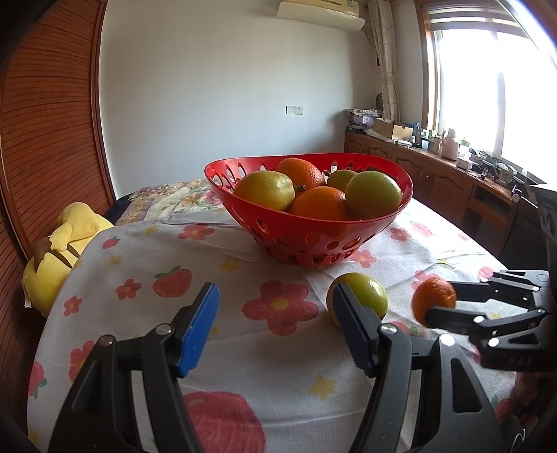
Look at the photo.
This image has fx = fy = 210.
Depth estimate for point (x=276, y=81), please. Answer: 165 centimeters, roughly.
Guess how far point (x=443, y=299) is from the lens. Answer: That's 12 centimeters.
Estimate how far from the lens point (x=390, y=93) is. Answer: I'd estimate 151 centimeters.
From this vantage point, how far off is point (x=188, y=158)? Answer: About 184 centimeters from the camera.
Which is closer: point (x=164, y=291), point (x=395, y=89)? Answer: Should be point (x=164, y=291).
